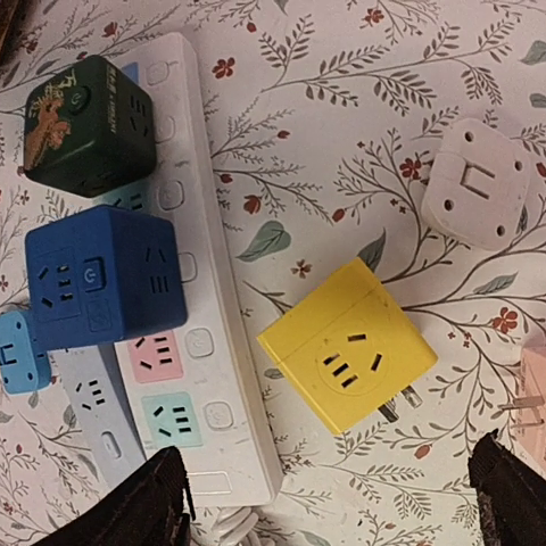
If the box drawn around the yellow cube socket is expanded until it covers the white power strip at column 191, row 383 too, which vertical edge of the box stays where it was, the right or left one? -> Right.
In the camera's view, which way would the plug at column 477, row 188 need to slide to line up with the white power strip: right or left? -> Left.
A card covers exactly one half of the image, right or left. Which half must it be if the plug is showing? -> Left.
